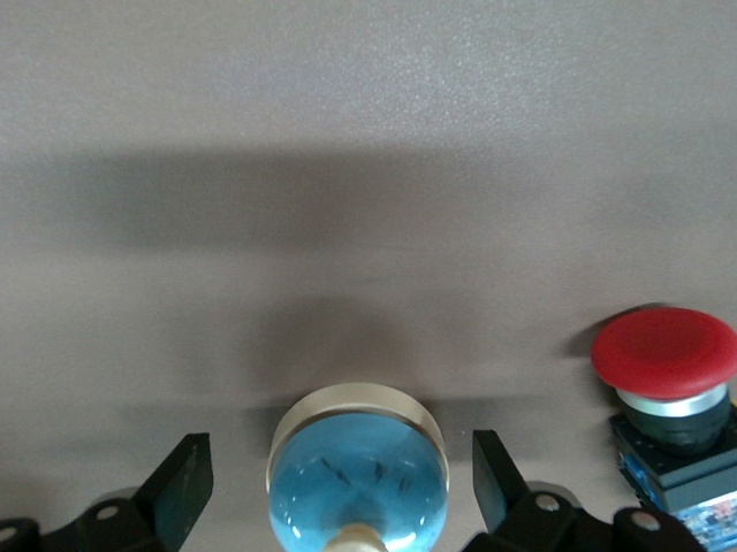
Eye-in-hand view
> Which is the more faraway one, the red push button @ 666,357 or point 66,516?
point 66,516
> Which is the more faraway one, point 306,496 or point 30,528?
point 306,496
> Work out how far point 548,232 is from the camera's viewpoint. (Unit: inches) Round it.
~5 inches
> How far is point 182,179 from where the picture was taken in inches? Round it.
~5 inches
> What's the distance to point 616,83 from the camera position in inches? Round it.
~5 inches
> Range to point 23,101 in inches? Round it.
~5 inches
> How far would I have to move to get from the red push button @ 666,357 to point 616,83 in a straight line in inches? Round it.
~3 inches
